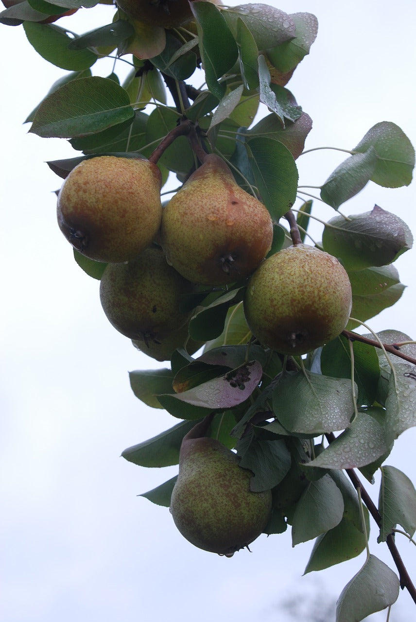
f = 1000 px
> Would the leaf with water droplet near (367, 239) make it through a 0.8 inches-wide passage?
no
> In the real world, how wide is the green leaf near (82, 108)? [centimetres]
It measures about 3.5 centimetres.
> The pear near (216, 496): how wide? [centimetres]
roughly 6.3 centimetres
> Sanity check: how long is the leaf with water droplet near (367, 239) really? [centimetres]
I'd put the leaf with water droplet near (367, 239) at 6.3 centimetres.
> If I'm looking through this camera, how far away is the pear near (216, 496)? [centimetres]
Depth: 62.4 centimetres.
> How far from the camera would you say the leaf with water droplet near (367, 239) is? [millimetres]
I'd say 691 millimetres.
